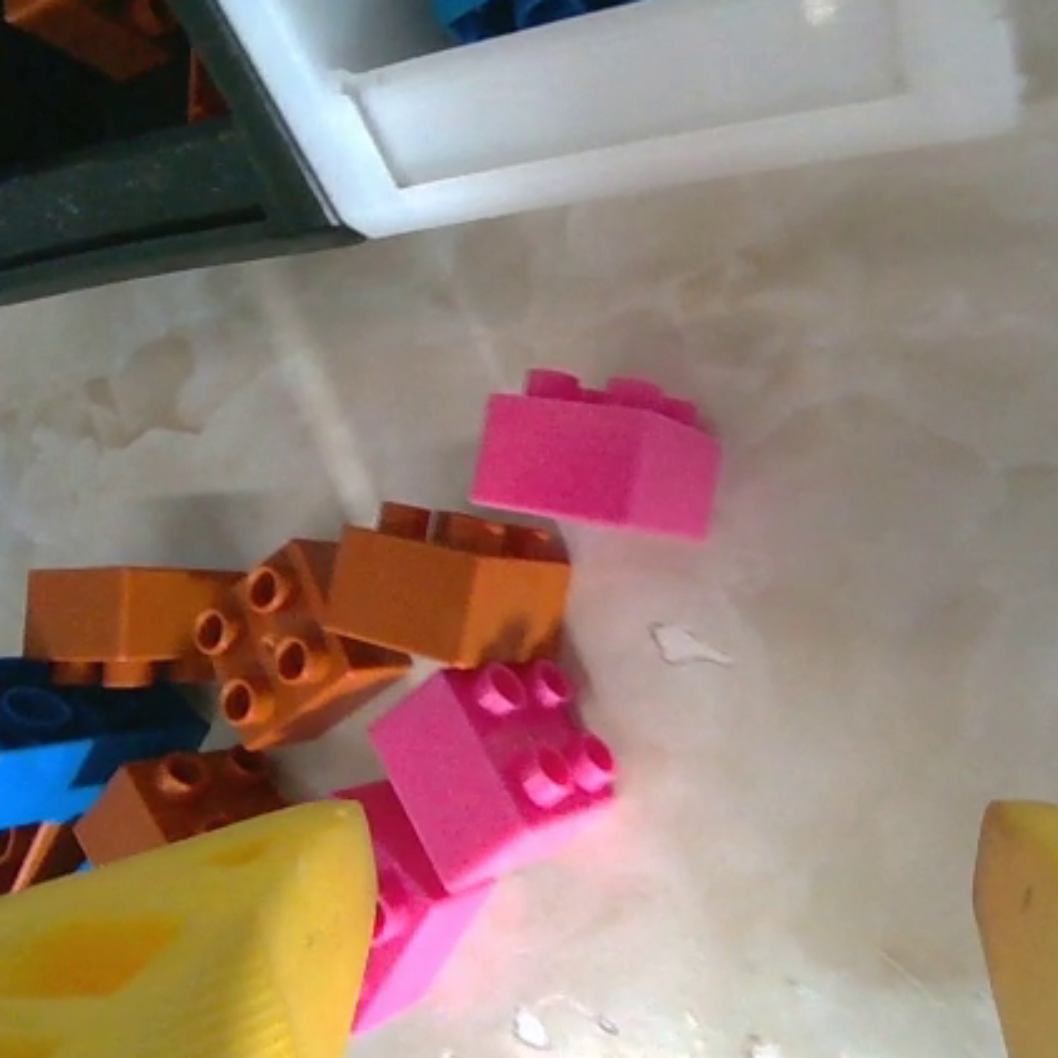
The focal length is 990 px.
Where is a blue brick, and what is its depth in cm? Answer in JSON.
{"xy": [8, 750], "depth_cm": 18.5}
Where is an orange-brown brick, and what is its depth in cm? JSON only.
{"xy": [460, 587], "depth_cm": 16.5}
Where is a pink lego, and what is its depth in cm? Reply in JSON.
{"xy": [623, 455], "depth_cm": 15.6}
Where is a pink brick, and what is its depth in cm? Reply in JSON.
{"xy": [422, 921], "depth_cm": 17.5}
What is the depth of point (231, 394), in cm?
23.6
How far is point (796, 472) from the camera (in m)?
0.177
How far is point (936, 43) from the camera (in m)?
0.136
